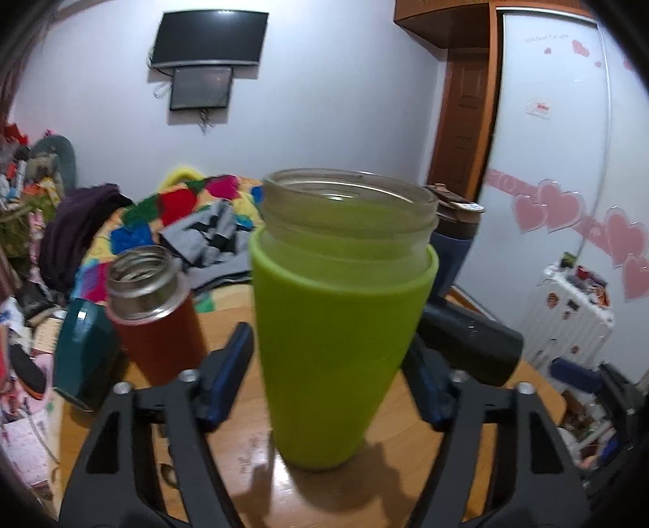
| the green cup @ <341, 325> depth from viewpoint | 0.060m |
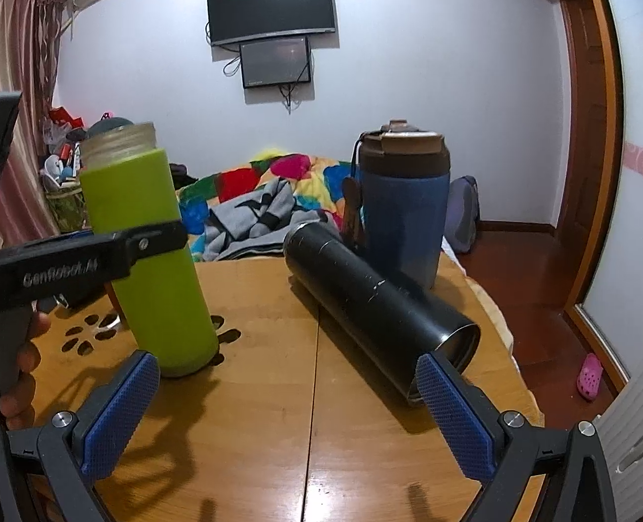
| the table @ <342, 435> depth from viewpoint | 0.165m |
